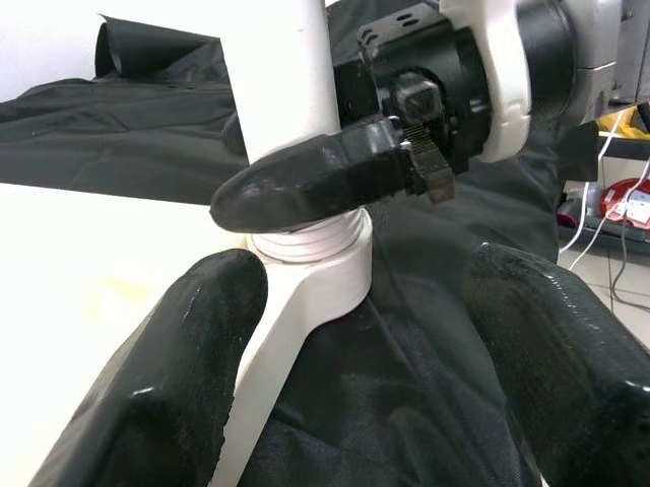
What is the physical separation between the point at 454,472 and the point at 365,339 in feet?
0.184

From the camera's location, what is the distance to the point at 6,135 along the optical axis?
14.56 inches

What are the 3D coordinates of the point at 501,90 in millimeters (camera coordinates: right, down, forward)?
(49, -44, 122)

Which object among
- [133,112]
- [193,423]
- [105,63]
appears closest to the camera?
[193,423]

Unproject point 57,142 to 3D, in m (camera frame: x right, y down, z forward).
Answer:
(-0.232, -0.084, 0.345)

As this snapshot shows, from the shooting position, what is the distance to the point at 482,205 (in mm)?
236

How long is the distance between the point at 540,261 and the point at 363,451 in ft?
0.275

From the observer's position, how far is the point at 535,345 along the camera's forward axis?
6.8 centimetres

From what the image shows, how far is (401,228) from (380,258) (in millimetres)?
26

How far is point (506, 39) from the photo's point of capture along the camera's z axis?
116mm

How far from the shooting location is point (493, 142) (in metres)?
0.135

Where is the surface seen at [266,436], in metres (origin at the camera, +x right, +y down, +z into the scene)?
(-0.022, 0.064, 0.134)

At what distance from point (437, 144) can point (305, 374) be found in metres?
0.093

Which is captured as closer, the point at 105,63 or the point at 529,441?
the point at 529,441

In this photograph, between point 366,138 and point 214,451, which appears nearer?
point 214,451

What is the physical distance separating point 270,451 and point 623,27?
0.551 feet

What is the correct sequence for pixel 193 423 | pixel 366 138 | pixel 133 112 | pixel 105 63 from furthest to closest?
pixel 105 63
pixel 133 112
pixel 366 138
pixel 193 423

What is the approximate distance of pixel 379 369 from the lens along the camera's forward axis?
0.151 meters

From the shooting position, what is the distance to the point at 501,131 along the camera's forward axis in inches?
5.13

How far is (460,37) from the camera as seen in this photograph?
12.1 cm

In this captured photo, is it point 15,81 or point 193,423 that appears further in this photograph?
point 15,81

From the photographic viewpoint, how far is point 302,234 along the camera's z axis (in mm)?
149
